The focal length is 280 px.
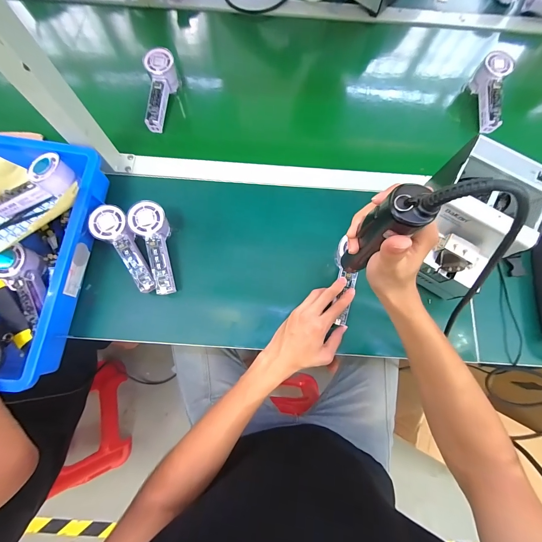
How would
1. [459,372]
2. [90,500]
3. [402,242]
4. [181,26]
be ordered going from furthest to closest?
[90,500] → [181,26] → [459,372] → [402,242]

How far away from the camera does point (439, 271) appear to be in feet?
1.36

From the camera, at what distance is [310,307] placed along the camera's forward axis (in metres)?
0.41

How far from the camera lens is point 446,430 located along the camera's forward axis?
0.32 metres

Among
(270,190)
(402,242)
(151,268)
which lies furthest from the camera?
(270,190)

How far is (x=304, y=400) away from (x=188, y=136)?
102.3 centimetres

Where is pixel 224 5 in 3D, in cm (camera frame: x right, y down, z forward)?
(-11.0, -62.7, 65.2)

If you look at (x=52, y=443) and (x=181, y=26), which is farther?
(x=181, y=26)

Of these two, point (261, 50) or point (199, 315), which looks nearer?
point (199, 315)

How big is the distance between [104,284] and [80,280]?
34 mm

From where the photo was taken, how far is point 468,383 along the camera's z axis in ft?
0.99

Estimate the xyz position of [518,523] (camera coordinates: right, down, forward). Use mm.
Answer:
(226, 231, 252)

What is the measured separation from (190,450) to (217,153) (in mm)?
1096

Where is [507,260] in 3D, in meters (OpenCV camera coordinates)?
(0.419, -0.018, 0.489)

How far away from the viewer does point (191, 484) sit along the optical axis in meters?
0.35

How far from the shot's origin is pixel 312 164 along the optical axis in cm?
131.6

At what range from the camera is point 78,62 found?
89.2 centimetres

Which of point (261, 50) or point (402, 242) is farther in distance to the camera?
point (261, 50)

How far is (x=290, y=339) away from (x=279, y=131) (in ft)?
3.66

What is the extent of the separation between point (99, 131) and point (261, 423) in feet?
1.97

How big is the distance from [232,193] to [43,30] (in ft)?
2.58

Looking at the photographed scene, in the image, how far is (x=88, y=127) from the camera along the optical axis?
44.7cm

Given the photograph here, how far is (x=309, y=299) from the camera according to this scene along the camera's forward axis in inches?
16.54
